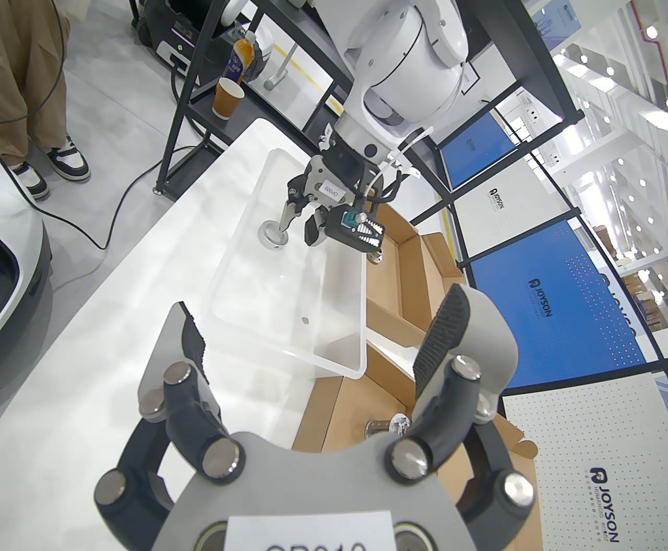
Question: If the picture were mirrored horizontally, on which side of the small silver bolt at pixel (x=518, y=488) would the bottle at pixel (x=242, y=46) show up, left or right?
A) right
B) left
Answer: A) right

Question: Suppose the small silver bolt at pixel (x=518, y=488) and the brown paper cup switched positions. On which side of the small silver bolt at pixel (x=518, y=488) would the brown paper cup then be, right or left?
A) right
B) left
Answer: A) right

Question: If a radar at the camera scanned the scene, which of the brown paper cup or the small silver bolt at pixel (x=518, y=488) would give the shorter echo delay?
A) the small silver bolt
B) the brown paper cup
Answer: A) the small silver bolt

Question: Would the small silver bolt at pixel (x=518, y=488) lead if the small silver bolt at pixel (x=518, y=488) and the bottle at pixel (x=242, y=46) got reeled in toward the camera together?
A) yes
B) no
Answer: A) yes

Question: If y grows downward from the top of the photo, does the small silver bolt at pixel (x=518, y=488) have a smaller y than the brown paper cup?
A) no
B) yes
Answer: A) no

Question: Would shoving the brown paper cup rightward bring it closer to the middle of the picture?
A) no
B) yes
Answer: B) yes

